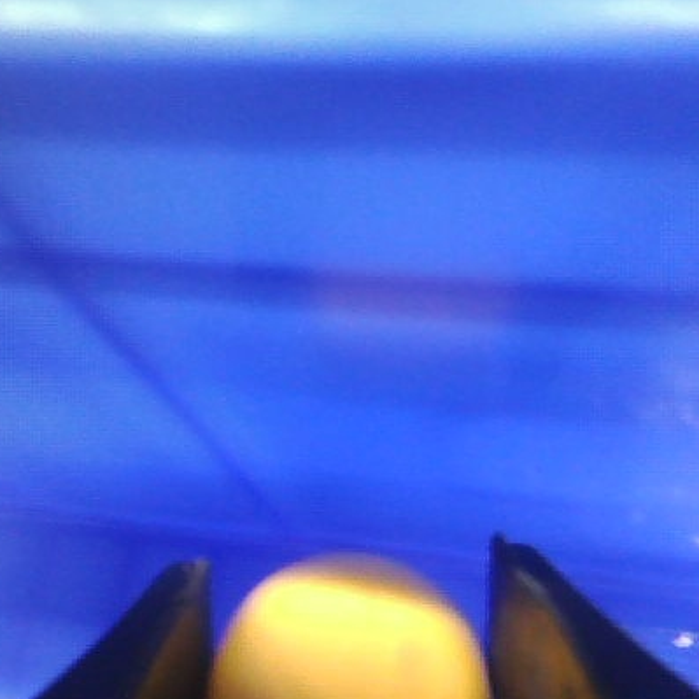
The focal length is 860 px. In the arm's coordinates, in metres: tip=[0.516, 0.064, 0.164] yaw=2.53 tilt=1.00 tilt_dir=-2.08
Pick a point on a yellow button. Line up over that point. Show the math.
Yellow button: pixel (353, 684)
Spot straight below the gripper: (350, 617)
Gap right in the picture ≈ 0.002 m
Gap up in the picture ≈ -0.012 m
Picture right, in the arm's axes = (cos(yaw), sin(yaw)) = (cos(2.53), sin(2.53)) = (-0.819, 0.574)
Picture up, in the arm's axes = (-sin(yaw), cos(yaw)) = (-0.574, -0.819)
Move = gap right × picture right + gap up × picture up = 0.002 × (-0.819, 0.574) + (-0.012) × (-0.574, -0.819) = (0.005, 0.011) m
Target = tip + move = (0.516, 0.064) + (0.005, 0.011) = (0.521, 0.075) m
Length of the move = √(0.005² + 0.011²) = 0.012 m
Lined up already (within 0.02 m)? 0.012 < 0.02, so yes
